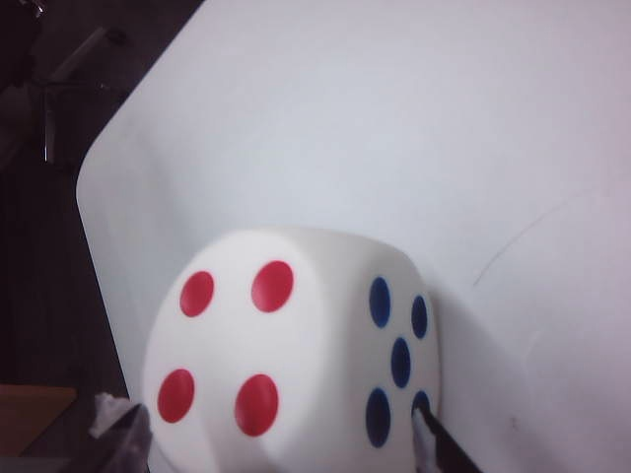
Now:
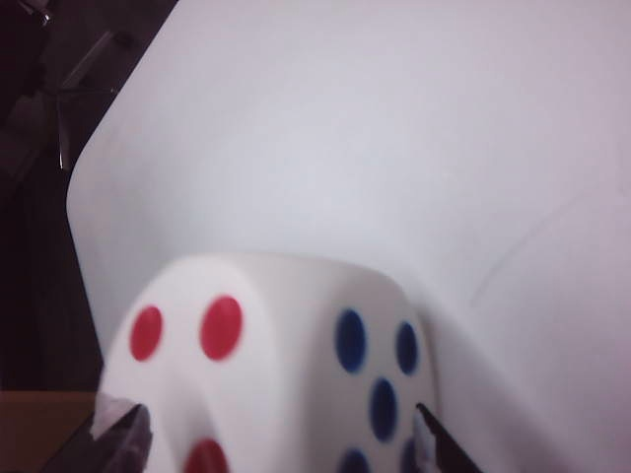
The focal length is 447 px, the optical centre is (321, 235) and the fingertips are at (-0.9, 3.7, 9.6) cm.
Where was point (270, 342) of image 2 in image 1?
[318, 297]
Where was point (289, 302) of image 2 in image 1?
[333, 266]
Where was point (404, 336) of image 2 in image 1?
[418, 306]
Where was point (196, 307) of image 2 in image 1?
[248, 271]
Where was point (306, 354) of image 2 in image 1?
[348, 308]
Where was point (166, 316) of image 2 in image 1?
[217, 279]
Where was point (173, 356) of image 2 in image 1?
[224, 311]
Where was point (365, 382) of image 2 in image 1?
[389, 338]
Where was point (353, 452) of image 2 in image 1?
[378, 392]
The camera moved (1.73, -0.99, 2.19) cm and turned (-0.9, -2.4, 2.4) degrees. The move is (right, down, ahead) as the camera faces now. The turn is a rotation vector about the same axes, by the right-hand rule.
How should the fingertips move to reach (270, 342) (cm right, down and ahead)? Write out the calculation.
Match in image 1: (318, 297)
Lens distortion: small
Corrected for the turn = (318, 297) rotated by (0.9, 2.4, -2.4) degrees = (339, 290)
Parallax in x = 339 - 270 = 69 px
Pixels from centre = 339 - 321 = 18 px
Depth = (focal length * move right - pixels from centre * move ahead) / parallax = (447 * 1.73 - 18 * 2.19) / 69 = (773.31 - 39.42) / 69 = 733.89 / 69 = 10.6 cm
Right of the camera = (x - centre x) * depth / focal length = (270 - 321) * 10.6 / 447 = -1.2 cm
Down from the camera = (y - centre y) * depth / focal length = (342 - 235) * 10.6 / 447 = 2.5 cm
Offset = (right, down, depth) - fingertips = (-1.2, 2.5, 10.6) - (-0.9, 3.7, 9.6) = (-0.3, -1.2, 1.0) cm
If I closed now, would that point be between the fingertips? maybe
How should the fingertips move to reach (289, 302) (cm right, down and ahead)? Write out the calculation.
Match in image 1: (333, 266)
Lens distortion: small
Corrected for the turn = (333, 266) rotated by (0.9, 2.4, -2.4) degrees = (353, 258)
Parallax in x = 353 - 289 = 64 px
Pixels from centre = 353 - 321 = 32 px
Depth = (focal length * move right - pixels from centre * move ahead) / parallax = (447 * 1.73 - 32 * 2.19) / 64 = (773.31 - 70.08) / 64 = 703.23 / 64 = 11.0 cm
Right of the camera = (x - centre x) * depth / focal length = (289 - 321) * 11.0 / 447 = -0.8 cm
Down from the camera = (y - centre y) * depth / focal length = (302 - 235) * 11.0 / 447 = 1.6 cm
Offset = (right, down, depth) - fingertips = (-0.8, 1.6, 11.0) - (-0.9, 3.7, 9.6) = (0.1, -2.1, 1.4) cm
If I closed now, would that point be between the fingertips? no
